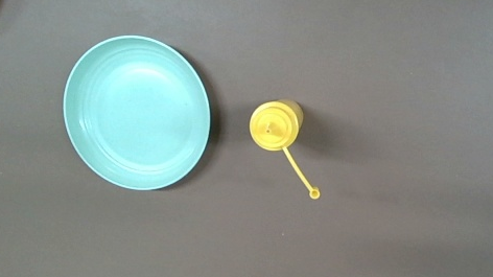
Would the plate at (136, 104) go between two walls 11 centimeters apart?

No

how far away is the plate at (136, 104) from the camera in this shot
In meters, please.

0.538 meters

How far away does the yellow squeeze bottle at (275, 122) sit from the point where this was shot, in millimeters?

380 millimeters

